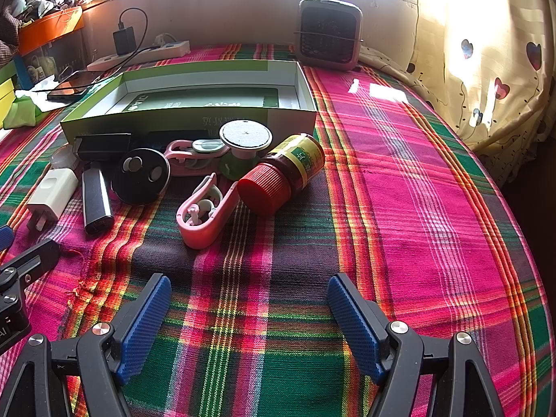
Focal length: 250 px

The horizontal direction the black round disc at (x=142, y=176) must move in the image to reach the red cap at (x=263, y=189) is right.
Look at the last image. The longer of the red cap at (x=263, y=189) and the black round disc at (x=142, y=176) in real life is the black round disc.
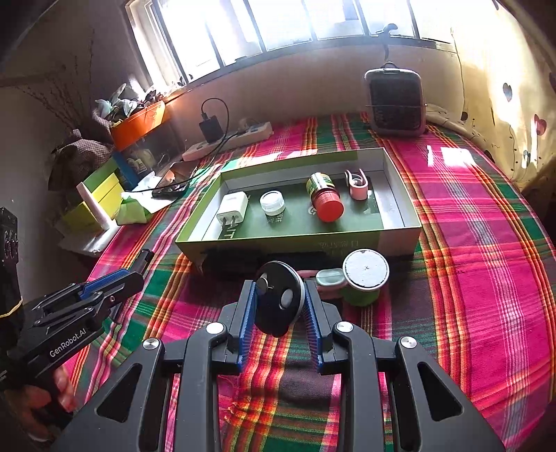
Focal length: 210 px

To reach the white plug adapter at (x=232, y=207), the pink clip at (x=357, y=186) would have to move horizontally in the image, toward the left.
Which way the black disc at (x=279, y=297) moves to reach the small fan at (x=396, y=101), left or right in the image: right.
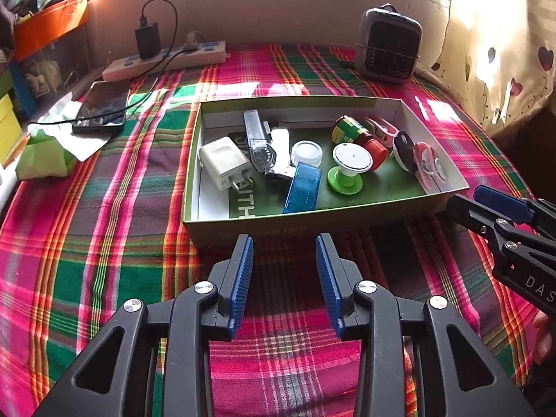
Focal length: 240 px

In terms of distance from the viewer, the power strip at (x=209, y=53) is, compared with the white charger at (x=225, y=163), farther.
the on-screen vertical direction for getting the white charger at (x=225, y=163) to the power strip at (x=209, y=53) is up
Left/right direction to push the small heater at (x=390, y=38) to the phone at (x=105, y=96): left.
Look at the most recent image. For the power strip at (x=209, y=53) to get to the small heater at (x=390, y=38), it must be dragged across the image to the right.
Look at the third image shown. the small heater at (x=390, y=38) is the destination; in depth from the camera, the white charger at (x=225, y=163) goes farther
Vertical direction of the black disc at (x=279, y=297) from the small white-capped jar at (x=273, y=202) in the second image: down
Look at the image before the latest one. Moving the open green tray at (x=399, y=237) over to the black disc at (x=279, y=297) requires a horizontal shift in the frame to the left.
